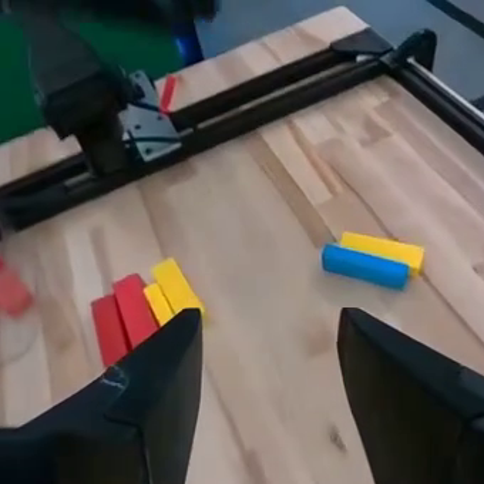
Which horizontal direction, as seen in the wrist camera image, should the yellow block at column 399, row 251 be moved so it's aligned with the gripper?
Left
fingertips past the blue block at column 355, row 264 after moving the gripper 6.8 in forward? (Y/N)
N
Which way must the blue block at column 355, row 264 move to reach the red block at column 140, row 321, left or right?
Left
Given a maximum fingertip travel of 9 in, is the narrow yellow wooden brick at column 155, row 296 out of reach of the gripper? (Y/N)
Y
